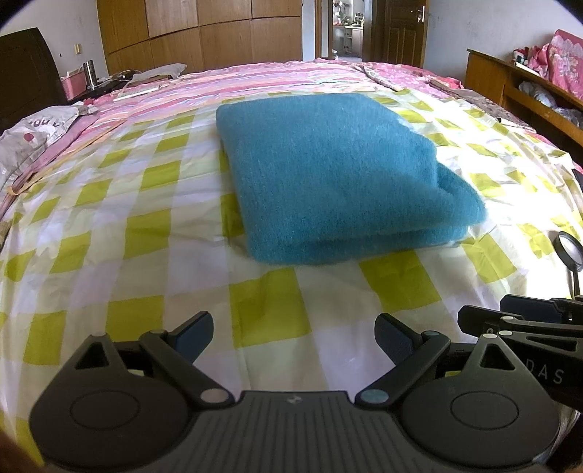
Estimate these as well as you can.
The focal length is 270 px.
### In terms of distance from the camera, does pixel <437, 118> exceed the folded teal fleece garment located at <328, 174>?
yes

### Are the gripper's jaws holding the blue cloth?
No, the cloth is lying on the checked sheet, clear of the jaws.

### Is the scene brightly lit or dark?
Brightly lit

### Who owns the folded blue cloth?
Can't tell from the photo

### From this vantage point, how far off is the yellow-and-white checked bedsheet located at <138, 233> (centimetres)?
24.8 cm

